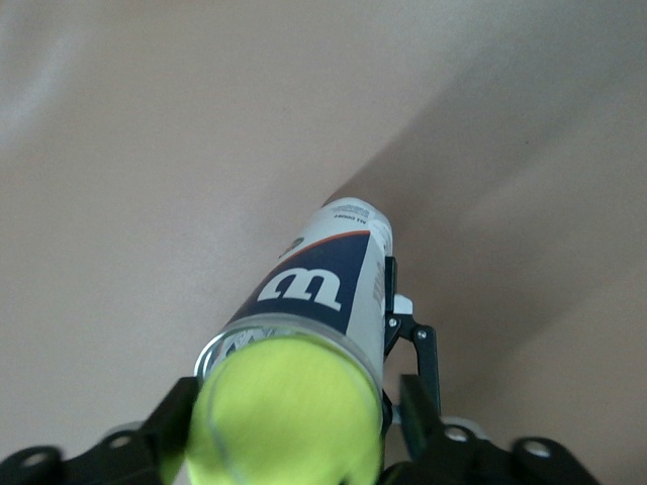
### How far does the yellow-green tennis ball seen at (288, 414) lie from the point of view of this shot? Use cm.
11.7 cm

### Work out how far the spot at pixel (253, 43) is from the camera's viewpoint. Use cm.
30.5 cm

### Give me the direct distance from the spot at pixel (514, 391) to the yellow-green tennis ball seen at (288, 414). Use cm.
33.1 cm

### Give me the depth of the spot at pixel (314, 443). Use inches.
4.5 in

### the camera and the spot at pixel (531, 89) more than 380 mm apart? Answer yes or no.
no

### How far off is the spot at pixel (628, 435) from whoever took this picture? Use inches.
14.5 in

